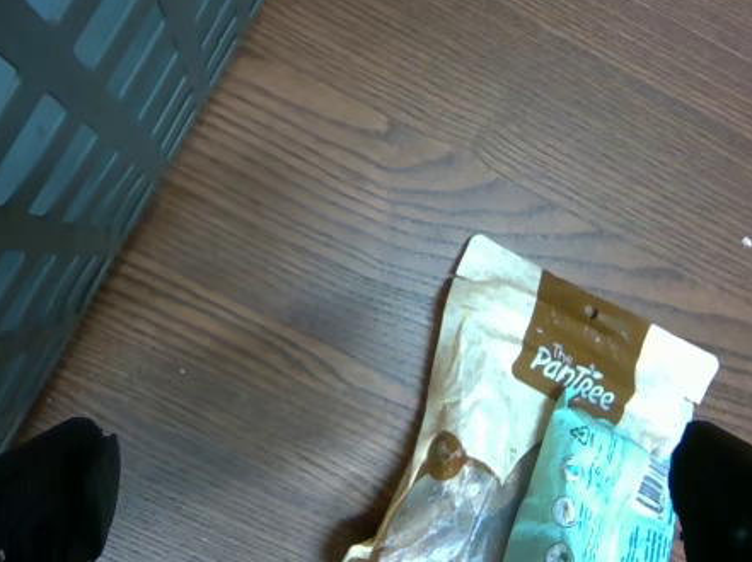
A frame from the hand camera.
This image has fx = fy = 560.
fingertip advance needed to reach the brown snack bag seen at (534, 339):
16 centimetres.
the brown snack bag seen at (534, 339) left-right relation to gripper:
Right.
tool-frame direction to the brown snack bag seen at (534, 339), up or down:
Down.
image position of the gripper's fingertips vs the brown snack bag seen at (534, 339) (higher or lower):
Lower.
